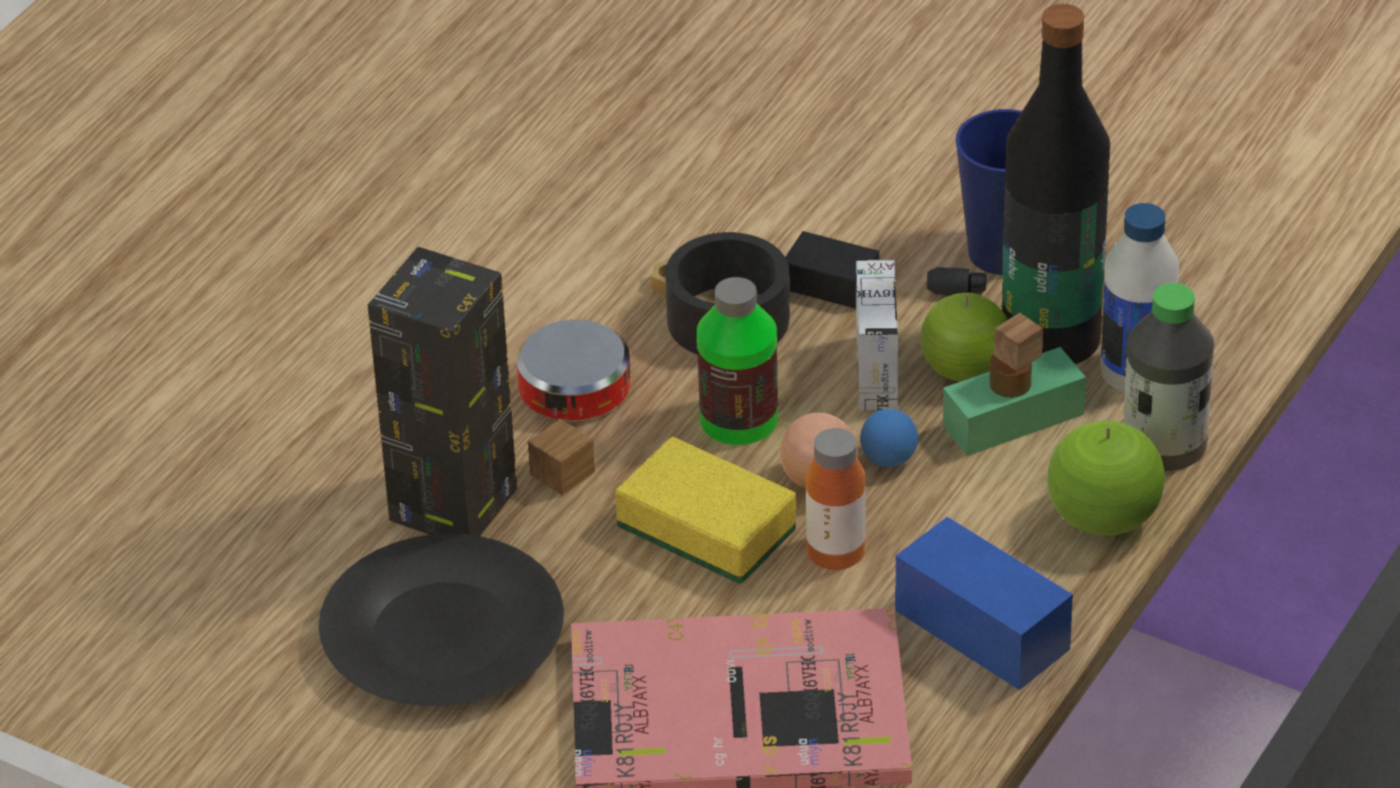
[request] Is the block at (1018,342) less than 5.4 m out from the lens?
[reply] Yes.
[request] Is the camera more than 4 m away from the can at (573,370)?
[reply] No.
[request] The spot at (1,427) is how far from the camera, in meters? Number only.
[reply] 3.20
